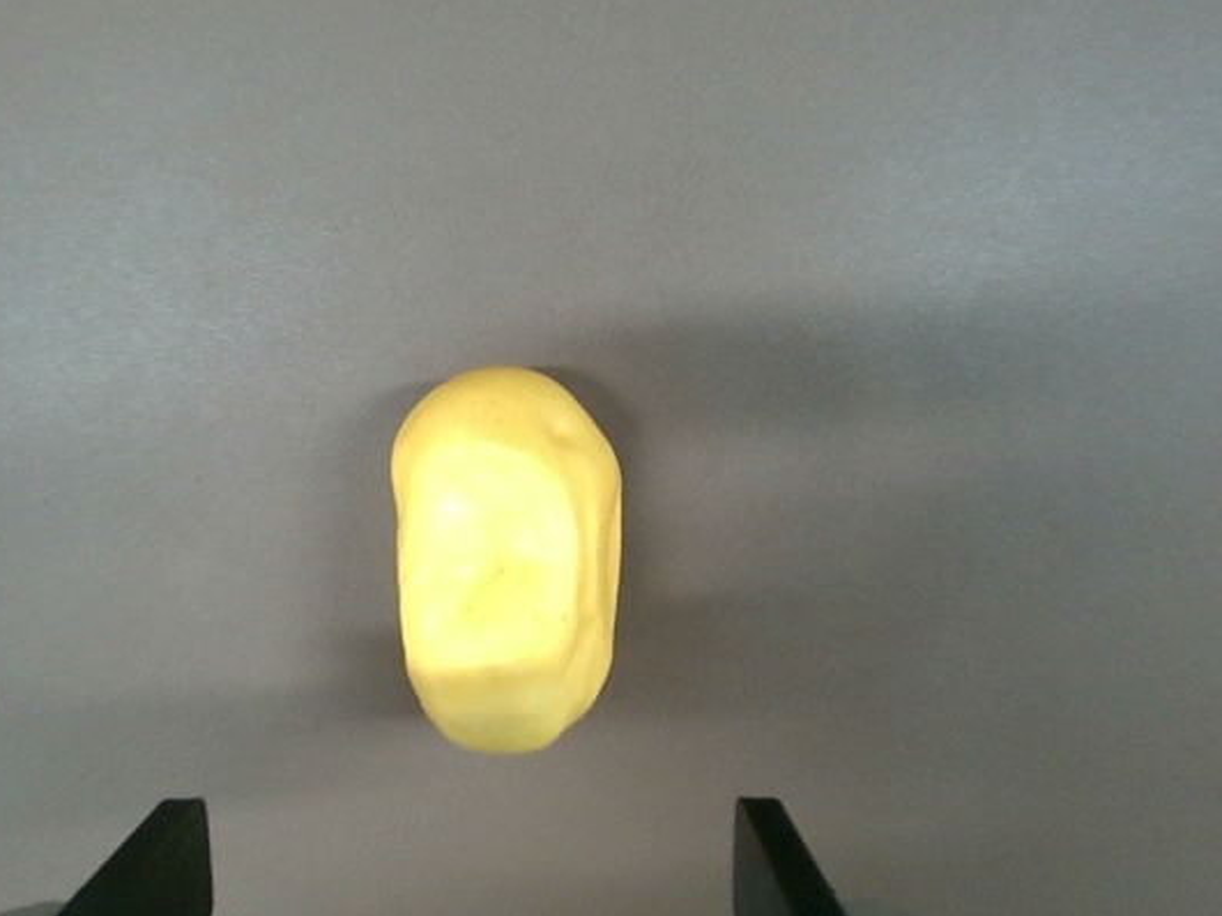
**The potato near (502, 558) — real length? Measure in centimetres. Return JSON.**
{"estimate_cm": 9.3}

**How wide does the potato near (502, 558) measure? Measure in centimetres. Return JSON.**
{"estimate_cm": 5.4}

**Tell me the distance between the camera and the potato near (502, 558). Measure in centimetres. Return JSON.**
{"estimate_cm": 20.4}

